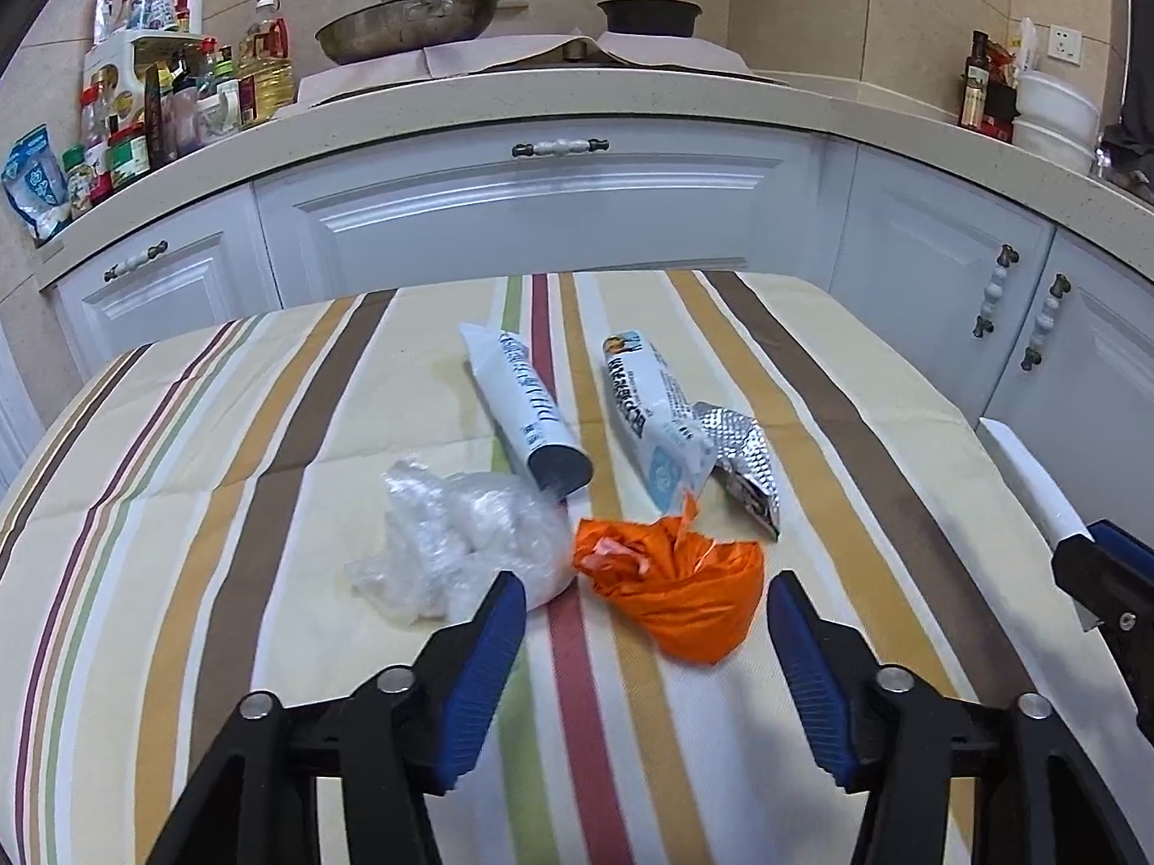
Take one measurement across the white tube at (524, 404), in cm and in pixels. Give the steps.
Actual span ≈ 2.7 cm
Endpoints: (494, 421), (549, 391)
Apparent span = sqrt((549 - 494)^2 + (421 - 391)^2) = 63 px
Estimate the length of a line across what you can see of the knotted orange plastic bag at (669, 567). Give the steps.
Actual span ≈ 5.6 cm
Endpoints: (600, 520), (750, 624)
Apparent span = sqrt((750 - 600)^2 + (624 - 520)^2) = 183 px
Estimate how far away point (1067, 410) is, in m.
0.407
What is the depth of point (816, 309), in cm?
36.0
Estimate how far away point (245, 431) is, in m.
0.224
